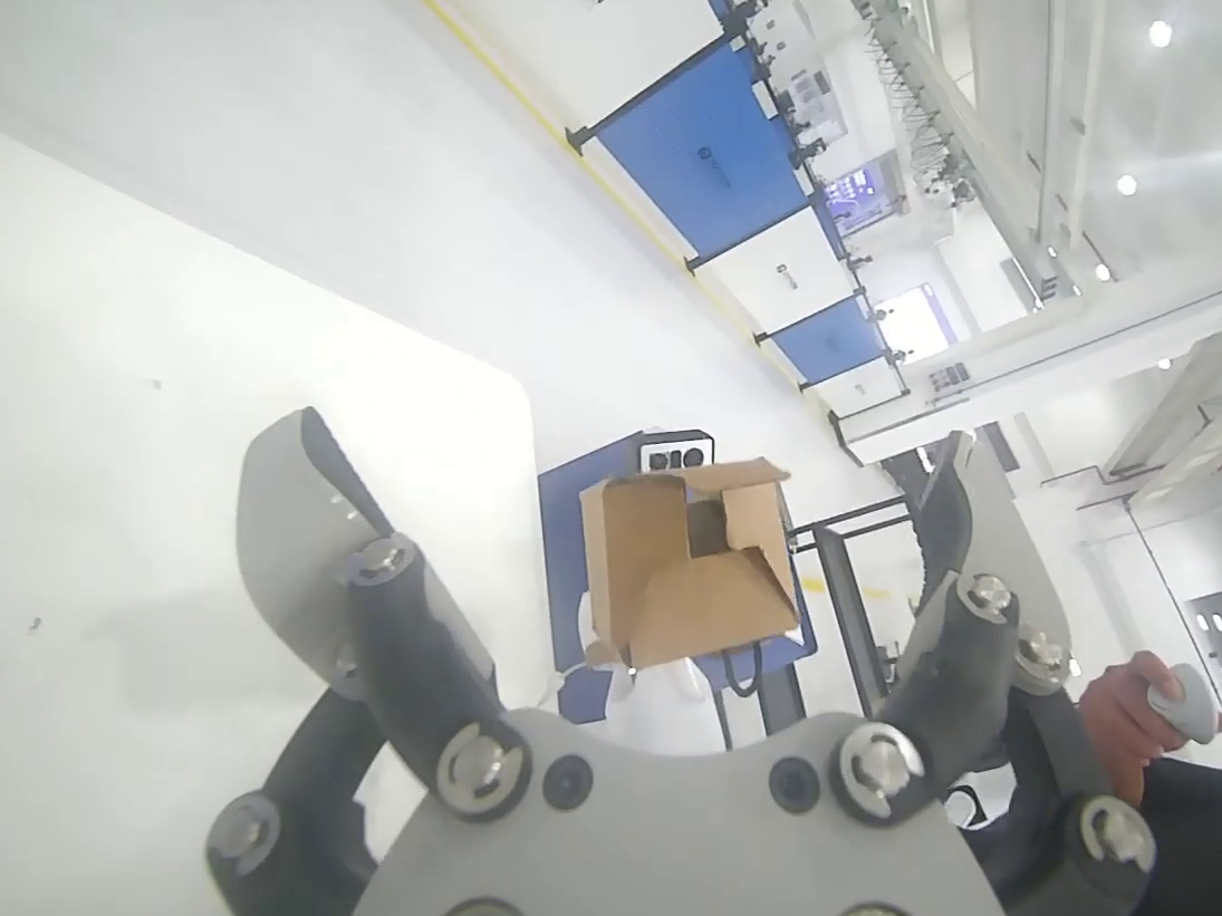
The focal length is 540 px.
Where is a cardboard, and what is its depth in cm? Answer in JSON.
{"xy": [688, 559], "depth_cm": 23.8}
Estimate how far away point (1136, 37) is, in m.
3.762
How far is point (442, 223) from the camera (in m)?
1.992
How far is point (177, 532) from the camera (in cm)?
41.8
